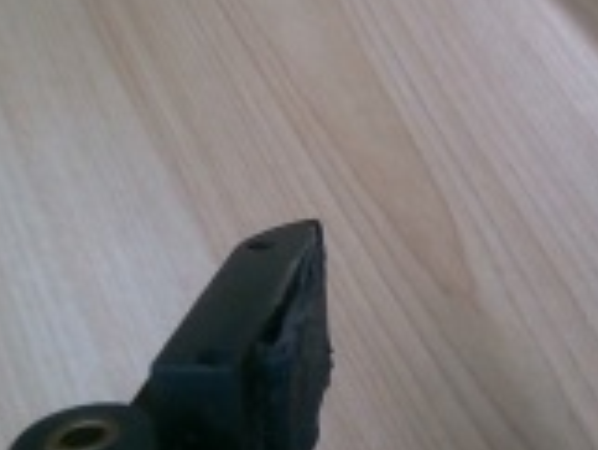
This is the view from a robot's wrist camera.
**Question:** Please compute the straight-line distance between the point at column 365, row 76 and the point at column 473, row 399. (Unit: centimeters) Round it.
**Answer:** I'd say 7 cm.

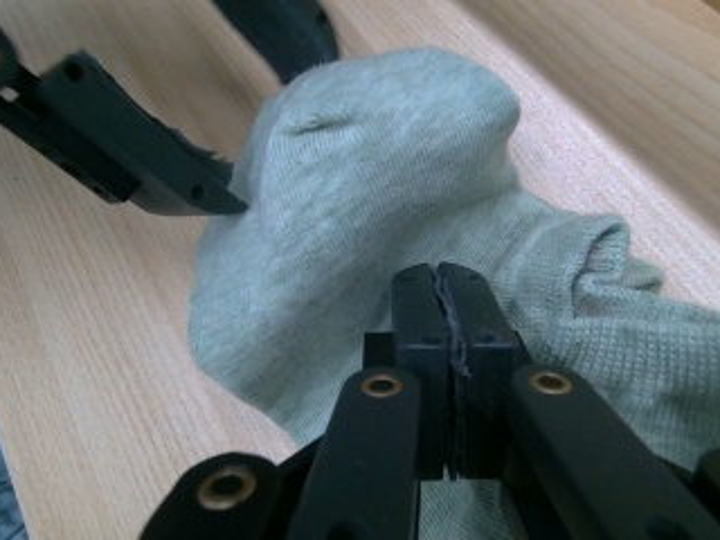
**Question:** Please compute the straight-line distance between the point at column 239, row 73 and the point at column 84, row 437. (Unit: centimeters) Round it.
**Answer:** I'd say 11 cm.

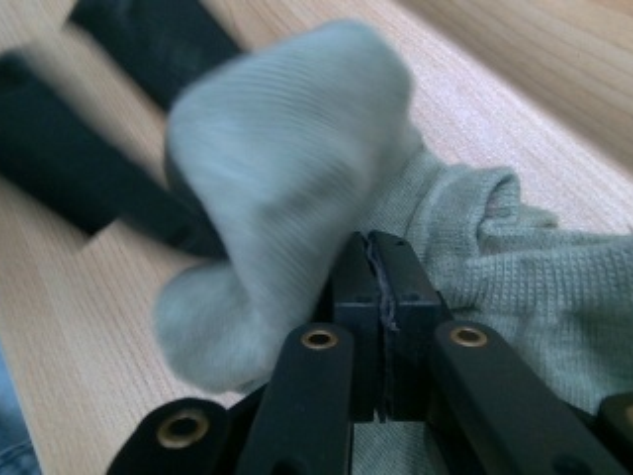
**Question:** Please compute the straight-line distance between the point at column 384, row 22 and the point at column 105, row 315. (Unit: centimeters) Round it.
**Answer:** I'd say 13 cm.

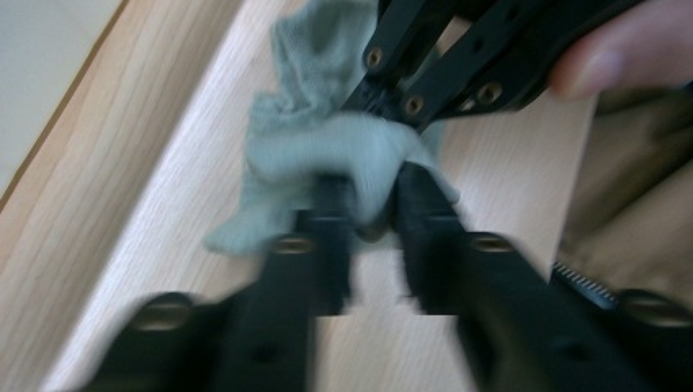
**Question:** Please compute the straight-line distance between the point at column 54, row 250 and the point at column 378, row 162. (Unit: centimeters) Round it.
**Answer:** I'd say 13 cm.

